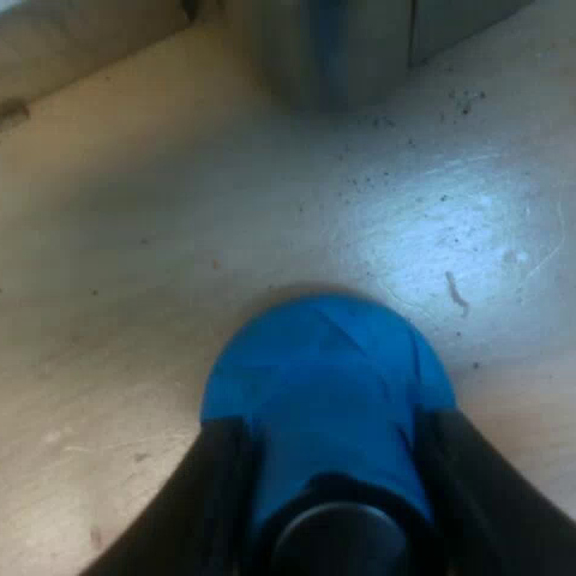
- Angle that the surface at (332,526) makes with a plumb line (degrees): 72
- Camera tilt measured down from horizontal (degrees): 81
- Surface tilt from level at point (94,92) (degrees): 0
